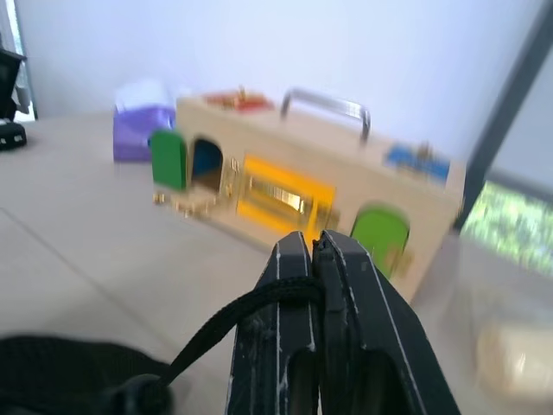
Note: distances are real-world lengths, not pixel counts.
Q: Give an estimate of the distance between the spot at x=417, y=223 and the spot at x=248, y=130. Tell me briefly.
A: It's about 177 mm.
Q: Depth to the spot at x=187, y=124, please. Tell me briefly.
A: Estimated at 369 mm.
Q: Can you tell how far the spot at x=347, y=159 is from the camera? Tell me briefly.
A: Its depth is about 292 mm.
